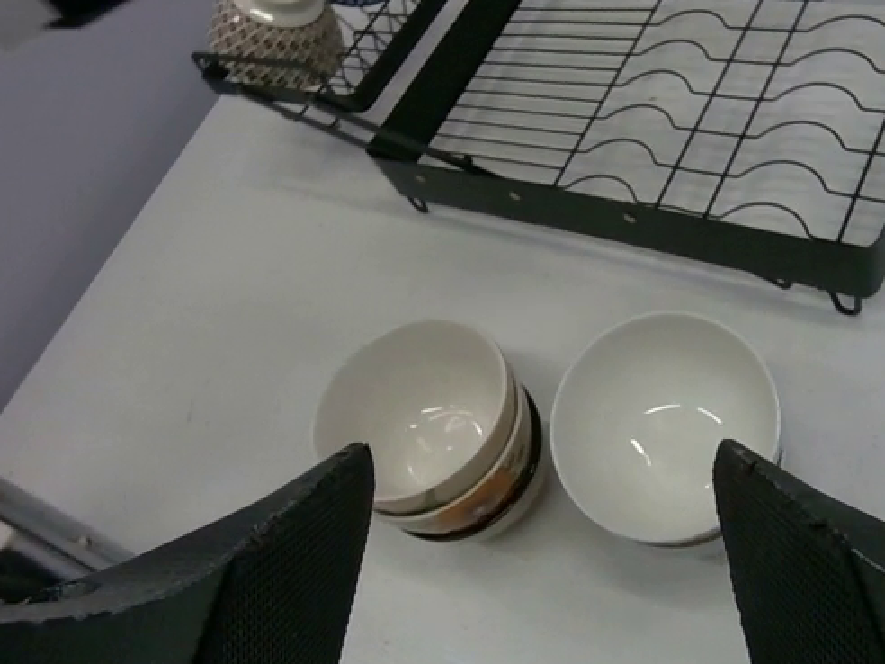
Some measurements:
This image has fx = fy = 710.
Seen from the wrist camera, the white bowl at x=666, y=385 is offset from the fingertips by 64 millimetres right.
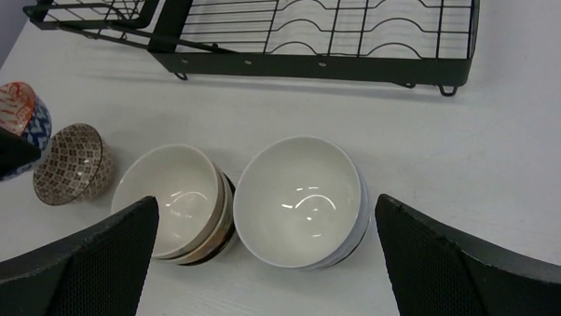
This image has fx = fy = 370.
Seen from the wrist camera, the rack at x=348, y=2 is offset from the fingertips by 107 millimetres right.
